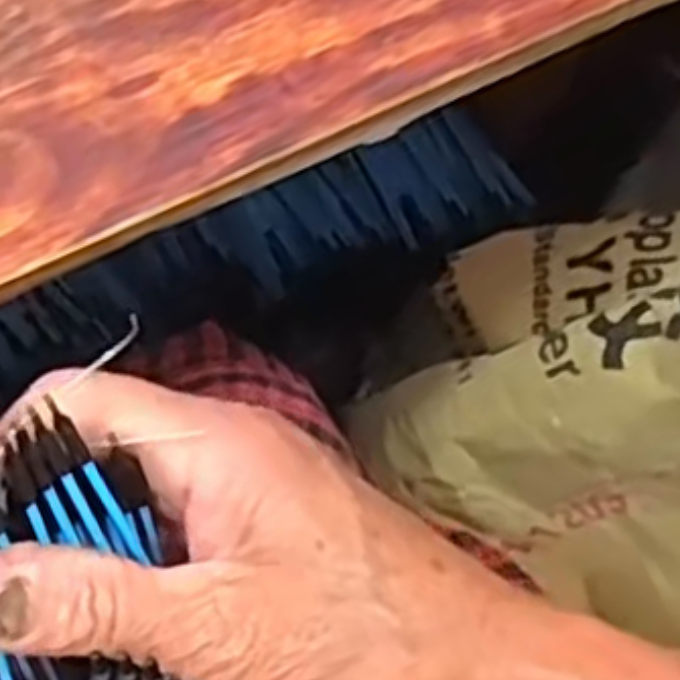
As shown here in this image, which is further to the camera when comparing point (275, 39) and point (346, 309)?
point (346, 309)

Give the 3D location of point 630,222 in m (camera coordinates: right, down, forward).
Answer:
(0.200, -0.081, 0.911)

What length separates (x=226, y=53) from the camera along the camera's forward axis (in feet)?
1.398

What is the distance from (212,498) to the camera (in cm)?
27.5

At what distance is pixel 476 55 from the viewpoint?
440mm

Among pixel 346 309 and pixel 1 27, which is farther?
pixel 346 309

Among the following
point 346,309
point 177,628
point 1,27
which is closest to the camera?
point 177,628

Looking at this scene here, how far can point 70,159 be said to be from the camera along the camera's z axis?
403mm

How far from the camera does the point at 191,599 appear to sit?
10.38 inches

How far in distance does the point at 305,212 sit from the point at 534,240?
0.188 metres

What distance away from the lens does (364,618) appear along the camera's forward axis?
0.264 meters

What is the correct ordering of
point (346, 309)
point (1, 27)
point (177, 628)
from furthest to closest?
point (346, 309)
point (1, 27)
point (177, 628)

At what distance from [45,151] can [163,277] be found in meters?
0.604

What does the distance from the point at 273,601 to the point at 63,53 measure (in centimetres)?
22.8

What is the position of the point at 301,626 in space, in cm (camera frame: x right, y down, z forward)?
(-0.8, 6.1, 26.3)

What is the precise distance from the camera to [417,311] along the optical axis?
43.13 inches

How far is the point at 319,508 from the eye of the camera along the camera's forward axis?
0.272m

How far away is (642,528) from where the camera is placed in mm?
888

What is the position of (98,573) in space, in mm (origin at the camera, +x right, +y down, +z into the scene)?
(-52, 50, 265)

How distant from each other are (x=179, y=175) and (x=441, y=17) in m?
0.107

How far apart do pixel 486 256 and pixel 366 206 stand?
116 mm

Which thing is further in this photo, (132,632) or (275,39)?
(275,39)

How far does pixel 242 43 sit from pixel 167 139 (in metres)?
0.044
